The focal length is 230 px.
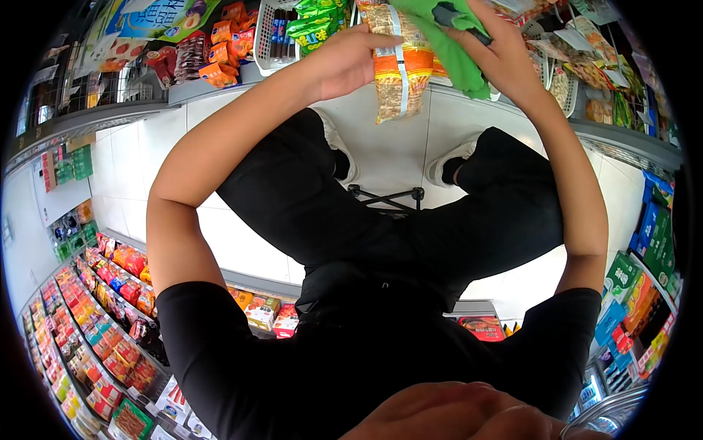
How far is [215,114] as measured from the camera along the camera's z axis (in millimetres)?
204

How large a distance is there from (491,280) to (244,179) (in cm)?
111.2

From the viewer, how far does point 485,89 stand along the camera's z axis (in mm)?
187

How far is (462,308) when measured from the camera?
86.0 cm

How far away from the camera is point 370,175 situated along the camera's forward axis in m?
0.785

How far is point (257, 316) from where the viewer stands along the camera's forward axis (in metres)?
0.799

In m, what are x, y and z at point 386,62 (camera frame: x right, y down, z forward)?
(0.051, -0.202, 0.228)

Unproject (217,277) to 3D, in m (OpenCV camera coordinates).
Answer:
(-0.148, 0.063, 0.225)

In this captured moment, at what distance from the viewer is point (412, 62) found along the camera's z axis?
0.735 feet

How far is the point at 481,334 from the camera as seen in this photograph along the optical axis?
27.78 inches

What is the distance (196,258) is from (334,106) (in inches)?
24.76

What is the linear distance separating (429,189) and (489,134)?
1.044ft

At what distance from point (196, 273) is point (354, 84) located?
279 millimetres

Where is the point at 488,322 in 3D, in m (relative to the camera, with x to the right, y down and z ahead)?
(0.610, 0.426, 0.753)

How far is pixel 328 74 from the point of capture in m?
0.197

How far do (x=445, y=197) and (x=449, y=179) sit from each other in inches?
5.02

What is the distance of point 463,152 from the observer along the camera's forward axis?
0.578 meters
